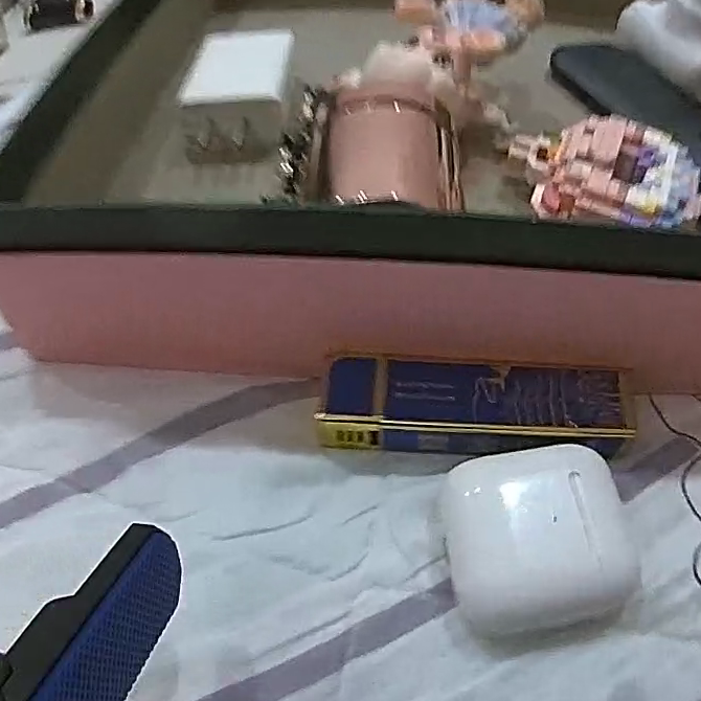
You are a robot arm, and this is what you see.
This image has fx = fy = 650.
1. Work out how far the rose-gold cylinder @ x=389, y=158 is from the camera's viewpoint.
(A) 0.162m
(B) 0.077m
(A)
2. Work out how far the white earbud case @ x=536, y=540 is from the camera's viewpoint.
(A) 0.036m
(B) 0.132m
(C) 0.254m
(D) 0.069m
(B)
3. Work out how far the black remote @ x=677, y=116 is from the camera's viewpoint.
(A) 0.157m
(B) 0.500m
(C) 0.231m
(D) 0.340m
(C)
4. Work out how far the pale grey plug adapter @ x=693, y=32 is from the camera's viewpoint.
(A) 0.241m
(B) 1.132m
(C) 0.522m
(A)
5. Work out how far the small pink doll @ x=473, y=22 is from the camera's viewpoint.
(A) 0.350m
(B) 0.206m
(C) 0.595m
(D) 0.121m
(B)
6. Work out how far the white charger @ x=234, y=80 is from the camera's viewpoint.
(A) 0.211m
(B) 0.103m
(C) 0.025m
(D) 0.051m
(A)
